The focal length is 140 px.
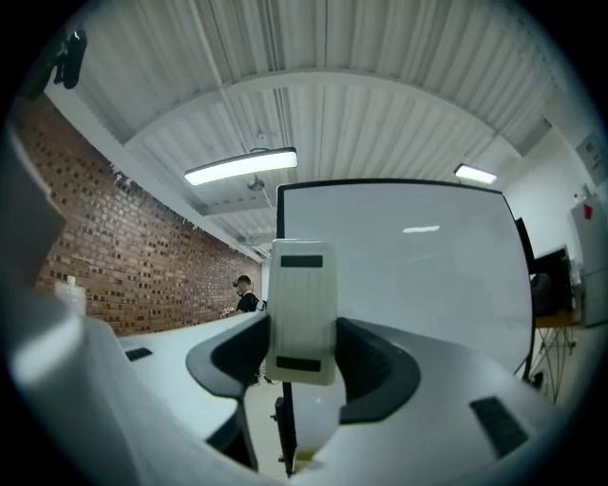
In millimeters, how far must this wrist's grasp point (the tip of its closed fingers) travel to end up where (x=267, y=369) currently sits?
51

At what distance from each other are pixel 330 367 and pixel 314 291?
5.5 cm

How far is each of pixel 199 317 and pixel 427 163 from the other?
4446 mm

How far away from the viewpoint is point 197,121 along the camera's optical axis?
1.019 meters

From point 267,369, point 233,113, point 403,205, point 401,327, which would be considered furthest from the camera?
point 233,113

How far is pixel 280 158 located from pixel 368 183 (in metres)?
1.035

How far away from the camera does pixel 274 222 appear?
3.367 meters

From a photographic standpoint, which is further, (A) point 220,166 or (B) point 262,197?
(B) point 262,197

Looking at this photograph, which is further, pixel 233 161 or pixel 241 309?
pixel 241 309

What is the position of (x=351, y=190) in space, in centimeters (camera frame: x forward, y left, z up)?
(39.0, -14.5, 14.3)

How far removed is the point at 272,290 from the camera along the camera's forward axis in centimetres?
9.7

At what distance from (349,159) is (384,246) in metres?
1.830

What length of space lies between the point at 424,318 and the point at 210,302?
3.021 m

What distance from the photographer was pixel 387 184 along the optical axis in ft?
1.287

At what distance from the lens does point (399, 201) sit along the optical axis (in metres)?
0.371

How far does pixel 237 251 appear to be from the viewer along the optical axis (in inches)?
146.40

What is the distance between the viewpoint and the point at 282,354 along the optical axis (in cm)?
8.2

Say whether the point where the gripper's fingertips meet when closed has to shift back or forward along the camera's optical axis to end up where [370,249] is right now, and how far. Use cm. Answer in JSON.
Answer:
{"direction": "forward", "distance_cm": 22.4}

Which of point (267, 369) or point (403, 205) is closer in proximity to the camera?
point (267, 369)

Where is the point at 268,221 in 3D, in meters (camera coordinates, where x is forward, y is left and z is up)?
(3.291, 0.783, 0.424)

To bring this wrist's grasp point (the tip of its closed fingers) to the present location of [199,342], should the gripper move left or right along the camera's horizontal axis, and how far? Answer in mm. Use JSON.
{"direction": "left", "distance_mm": 35}

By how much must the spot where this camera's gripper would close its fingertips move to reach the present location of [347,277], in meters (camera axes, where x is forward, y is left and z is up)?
(0.205, -0.110, -0.033)

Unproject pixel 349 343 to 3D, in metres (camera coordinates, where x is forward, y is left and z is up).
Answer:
(0.070, -0.027, -0.060)

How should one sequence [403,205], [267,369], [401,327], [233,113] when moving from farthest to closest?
1. [233,113]
2. [403,205]
3. [401,327]
4. [267,369]

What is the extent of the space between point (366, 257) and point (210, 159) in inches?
81.68

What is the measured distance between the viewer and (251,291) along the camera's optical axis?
2109mm

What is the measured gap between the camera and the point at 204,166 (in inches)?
45.86
